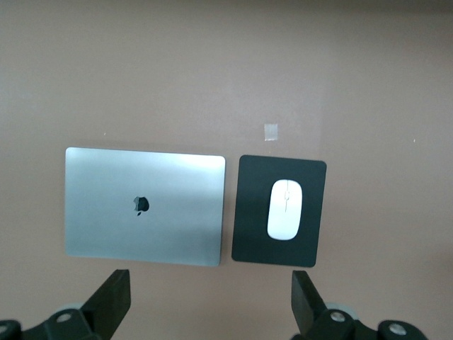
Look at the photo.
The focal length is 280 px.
Prompt: Right or left: which way to slide the gripper toward the white mouse? Answer in a sentence.
Response: It's right for the white mouse.

Prompt: how much distance between gripper fingers and the Apple logo
In cm, please. Tell me briefly.
Response: Close to 38.6 cm.

Prompt: what depth is the white mouse at
In cm, please. Answer in a sentence.
Response: The white mouse sits about 52.0 cm away.

